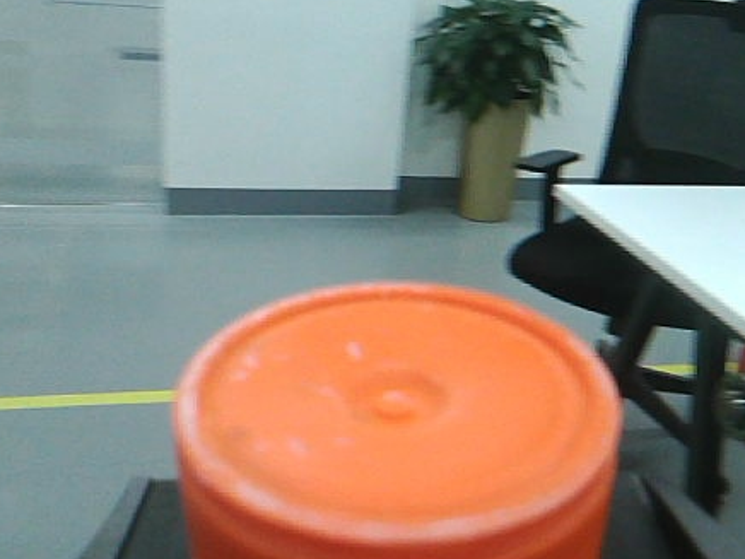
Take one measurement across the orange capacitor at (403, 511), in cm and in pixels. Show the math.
True span ≈ 4.0 cm
Edge pixels: (185, 511), (609, 511)
Span in pixels = 609 - 185 = 424 px
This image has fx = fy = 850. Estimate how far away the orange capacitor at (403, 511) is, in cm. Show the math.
Depth = focal length × true span / span in pixels = 850 × 4.0 / 424 = 8.0 cm
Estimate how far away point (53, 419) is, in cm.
200.0
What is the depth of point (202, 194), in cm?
348.9
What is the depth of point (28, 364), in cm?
222.8
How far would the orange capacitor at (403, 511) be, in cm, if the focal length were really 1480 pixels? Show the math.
Depth = focal length × true span / span in pixels = 1480 × 4.0 / 424 = 14.0 cm
